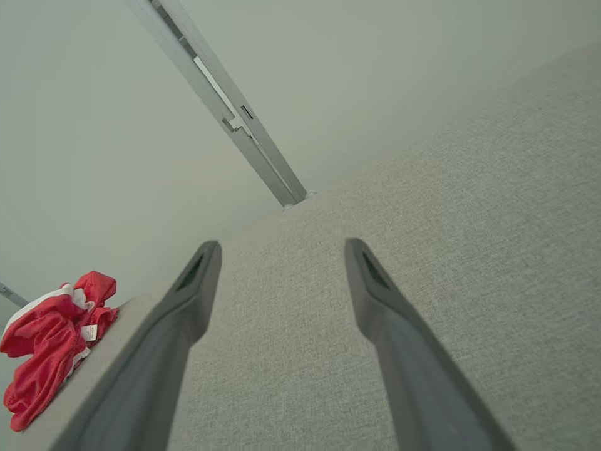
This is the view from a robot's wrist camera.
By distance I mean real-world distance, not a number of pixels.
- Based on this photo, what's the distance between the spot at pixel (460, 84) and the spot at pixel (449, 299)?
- 59.5 centimeters
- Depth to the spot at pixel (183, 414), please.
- 26.7 centimeters
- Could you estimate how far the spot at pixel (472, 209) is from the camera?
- 26.8 centimeters
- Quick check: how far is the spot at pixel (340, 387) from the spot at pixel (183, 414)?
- 15.3 centimeters
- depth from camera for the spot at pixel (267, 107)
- 67.1 centimeters
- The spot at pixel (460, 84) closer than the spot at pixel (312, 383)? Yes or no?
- No
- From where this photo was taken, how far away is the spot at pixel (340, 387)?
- 21.4 centimeters
